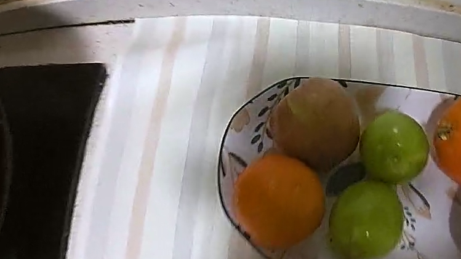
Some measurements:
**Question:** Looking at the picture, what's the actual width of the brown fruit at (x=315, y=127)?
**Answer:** About 0.062 m across.

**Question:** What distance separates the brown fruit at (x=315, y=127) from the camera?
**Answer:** It's 0.254 m away.

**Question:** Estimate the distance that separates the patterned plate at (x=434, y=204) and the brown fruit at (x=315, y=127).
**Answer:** Around 0.128 m, point to point.

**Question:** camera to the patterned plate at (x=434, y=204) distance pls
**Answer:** Looks like 0.297 m.

